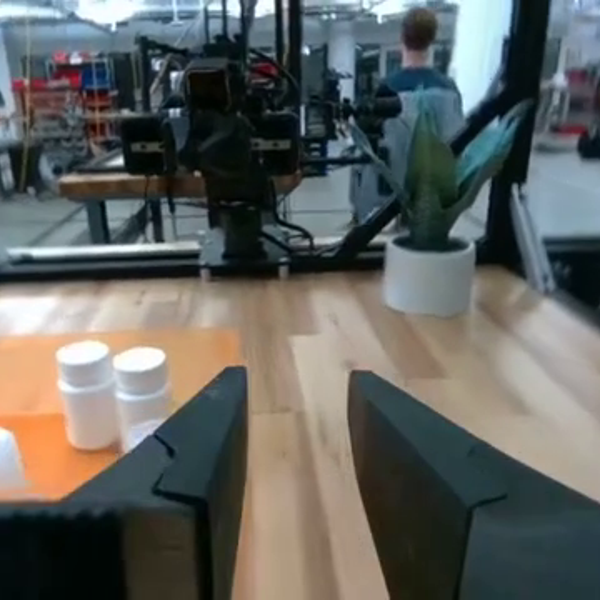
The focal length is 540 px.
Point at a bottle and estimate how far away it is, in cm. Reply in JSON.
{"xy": [87, 380], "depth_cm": 37.9}
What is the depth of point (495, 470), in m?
0.066
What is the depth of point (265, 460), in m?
0.384
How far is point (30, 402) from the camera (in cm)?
44.6
